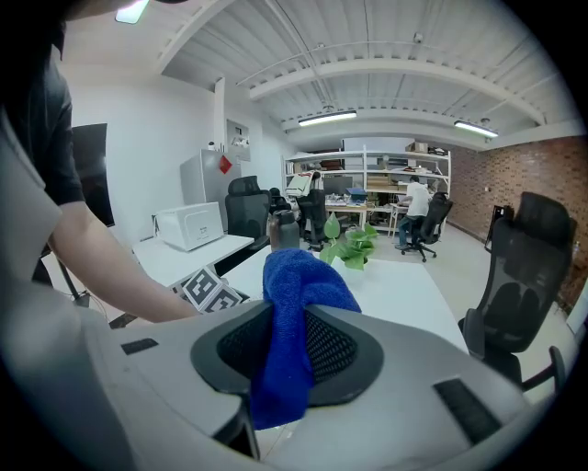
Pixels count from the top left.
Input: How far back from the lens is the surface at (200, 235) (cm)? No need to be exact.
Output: 78 cm
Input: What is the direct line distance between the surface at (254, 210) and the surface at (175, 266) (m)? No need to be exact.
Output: 0.82 m
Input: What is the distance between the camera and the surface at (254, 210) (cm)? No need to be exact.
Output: 126 cm
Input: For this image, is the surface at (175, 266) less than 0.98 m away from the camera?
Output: yep
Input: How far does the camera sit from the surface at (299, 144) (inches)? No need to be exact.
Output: 150 in
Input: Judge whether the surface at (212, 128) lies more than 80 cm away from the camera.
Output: yep
